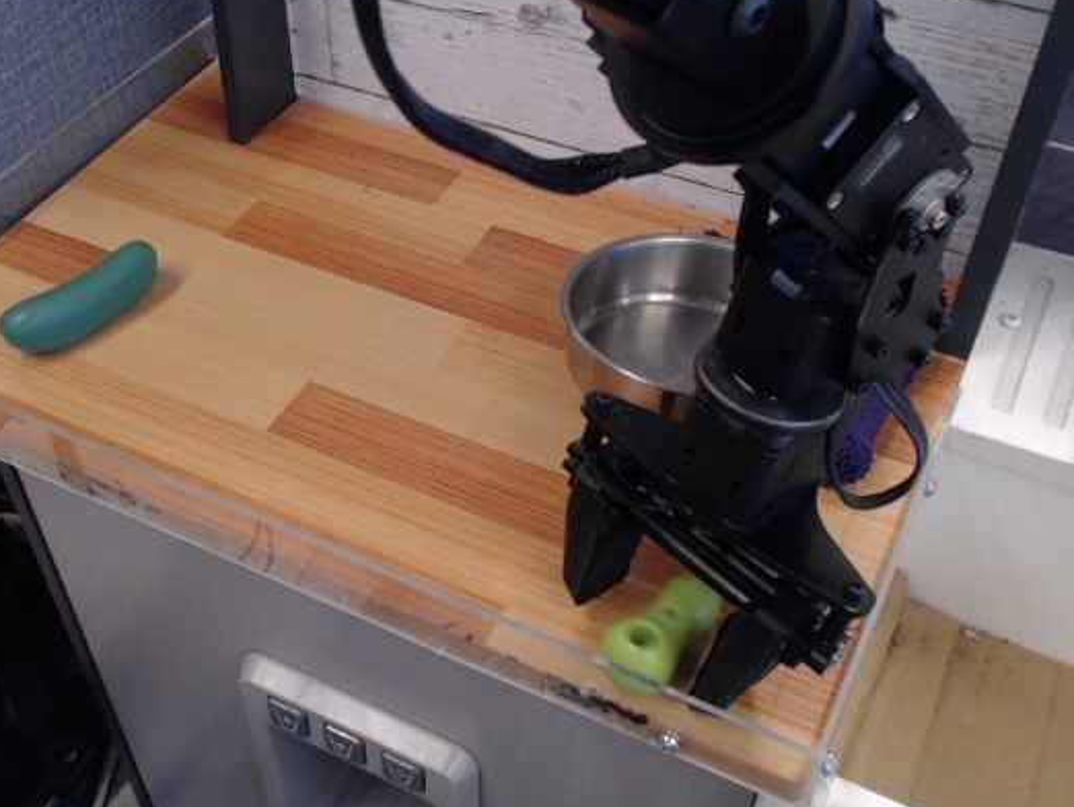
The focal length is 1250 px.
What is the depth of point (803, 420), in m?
0.318
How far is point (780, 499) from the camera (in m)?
0.354
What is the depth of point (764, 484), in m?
0.333
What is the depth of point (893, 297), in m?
0.289
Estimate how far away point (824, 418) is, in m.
0.320
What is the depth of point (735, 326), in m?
0.320
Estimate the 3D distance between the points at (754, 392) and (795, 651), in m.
0.082
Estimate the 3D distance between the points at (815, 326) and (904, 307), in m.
0.022
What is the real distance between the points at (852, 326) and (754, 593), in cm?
9.1
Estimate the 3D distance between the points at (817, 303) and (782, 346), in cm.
1.6
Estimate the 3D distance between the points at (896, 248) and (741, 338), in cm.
5.4
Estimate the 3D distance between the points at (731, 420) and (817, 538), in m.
0.056
